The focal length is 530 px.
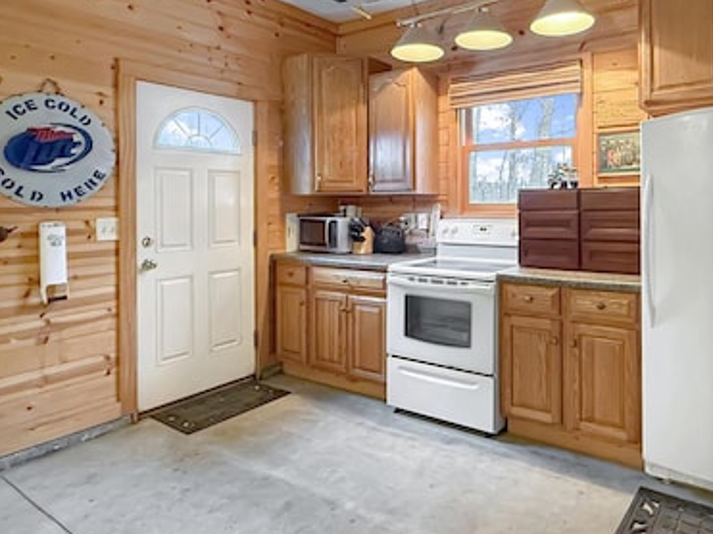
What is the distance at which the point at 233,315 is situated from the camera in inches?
159

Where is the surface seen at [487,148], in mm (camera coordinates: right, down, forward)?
(991, -890, 3788)

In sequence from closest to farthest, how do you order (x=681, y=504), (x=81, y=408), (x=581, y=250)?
(x=681, y=504)
(x=581, y=250)
(x=81, y=408)

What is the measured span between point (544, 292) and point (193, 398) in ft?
7.97

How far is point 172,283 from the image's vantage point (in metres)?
3.72

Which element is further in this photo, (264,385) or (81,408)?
(264,385)

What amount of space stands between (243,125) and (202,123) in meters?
0.30

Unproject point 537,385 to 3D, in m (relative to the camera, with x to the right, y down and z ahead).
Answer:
(0.99, 0.63, 2.83)

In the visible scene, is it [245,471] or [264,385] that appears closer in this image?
[245,471]

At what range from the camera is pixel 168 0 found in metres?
3.43

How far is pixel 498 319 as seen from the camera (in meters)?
2.91

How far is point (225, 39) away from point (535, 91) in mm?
2202

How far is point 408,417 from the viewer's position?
3.39 metres

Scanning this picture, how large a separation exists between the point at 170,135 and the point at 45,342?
1.35 meters

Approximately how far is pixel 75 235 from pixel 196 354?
109cm

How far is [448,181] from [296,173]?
117 cm

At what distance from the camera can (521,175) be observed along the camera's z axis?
3628 mm

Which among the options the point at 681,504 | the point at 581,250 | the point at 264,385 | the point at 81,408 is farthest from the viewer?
the point at 264,385

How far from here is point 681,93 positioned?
2.33 m

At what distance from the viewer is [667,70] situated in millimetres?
2361

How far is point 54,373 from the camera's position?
3.29 meters

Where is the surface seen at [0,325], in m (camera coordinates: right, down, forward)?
(-1.72, 0.25, 3.09)
